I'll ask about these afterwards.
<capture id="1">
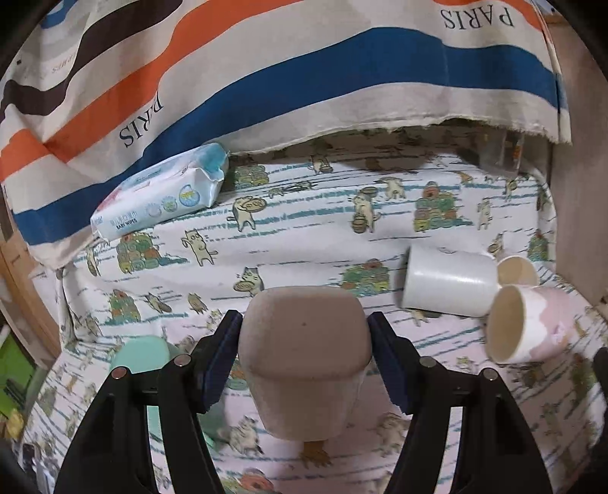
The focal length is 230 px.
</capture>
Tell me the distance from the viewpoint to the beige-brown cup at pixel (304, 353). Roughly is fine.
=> 9cm.
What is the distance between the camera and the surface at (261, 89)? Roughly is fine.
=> 22cm.
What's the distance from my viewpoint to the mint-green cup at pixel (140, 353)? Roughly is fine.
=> 15cm.
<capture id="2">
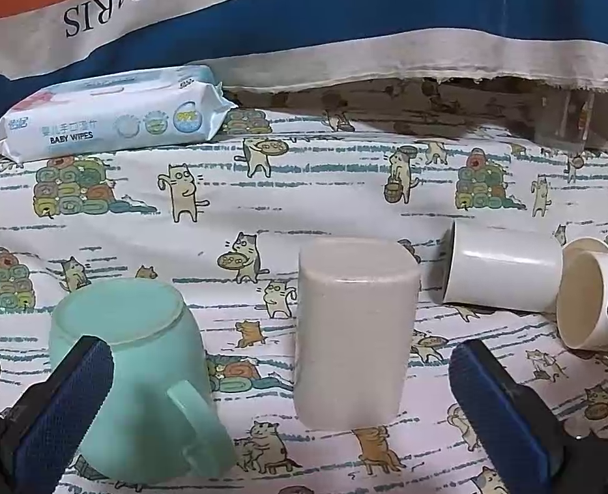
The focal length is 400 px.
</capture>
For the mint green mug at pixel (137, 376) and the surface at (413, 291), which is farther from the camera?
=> The surface at (413, 291).
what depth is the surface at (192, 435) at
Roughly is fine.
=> 17cm.
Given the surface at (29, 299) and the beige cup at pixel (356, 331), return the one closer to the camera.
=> The beige cup at pixel (356, 331).
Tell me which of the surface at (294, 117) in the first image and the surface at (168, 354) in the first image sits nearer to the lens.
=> The surface at (168, 354) in the first image.
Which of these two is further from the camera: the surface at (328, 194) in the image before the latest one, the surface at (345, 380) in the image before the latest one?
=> The surface at (328, 194) in the image before the latest one.
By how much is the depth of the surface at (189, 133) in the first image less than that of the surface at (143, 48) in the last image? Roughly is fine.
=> 9cm.
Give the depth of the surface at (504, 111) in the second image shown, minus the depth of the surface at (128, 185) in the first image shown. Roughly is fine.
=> 28cm.
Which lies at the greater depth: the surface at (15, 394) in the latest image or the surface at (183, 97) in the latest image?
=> The surface at (183, 97) in the latest image.
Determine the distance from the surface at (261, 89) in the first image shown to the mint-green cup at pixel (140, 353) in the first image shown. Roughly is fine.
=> 30cm.
